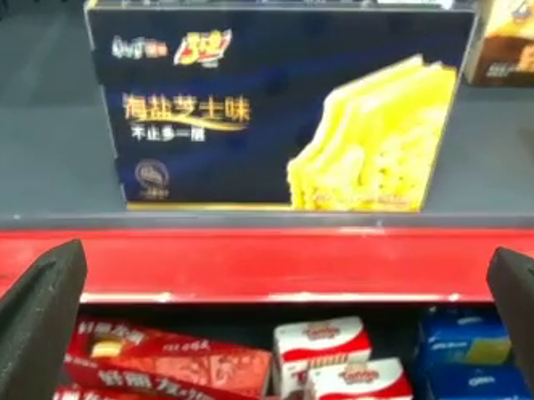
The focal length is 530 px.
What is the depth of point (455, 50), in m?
0.23
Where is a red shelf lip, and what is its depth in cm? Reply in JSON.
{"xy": [197, 265], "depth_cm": 29.8}
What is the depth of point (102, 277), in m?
0.30
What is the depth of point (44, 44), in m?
0.44
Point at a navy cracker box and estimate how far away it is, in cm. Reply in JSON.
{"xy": [279, 85], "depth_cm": 24.1}
